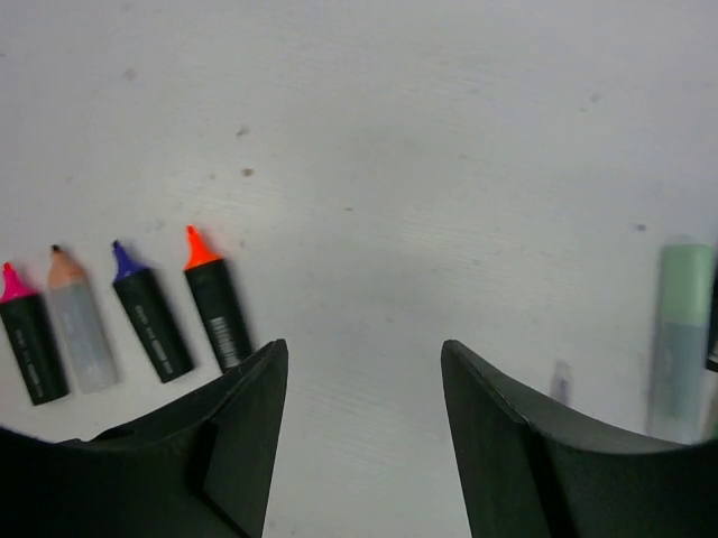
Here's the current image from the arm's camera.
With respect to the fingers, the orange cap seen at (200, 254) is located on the left.
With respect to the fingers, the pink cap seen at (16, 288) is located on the left.
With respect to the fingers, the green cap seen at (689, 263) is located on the right.
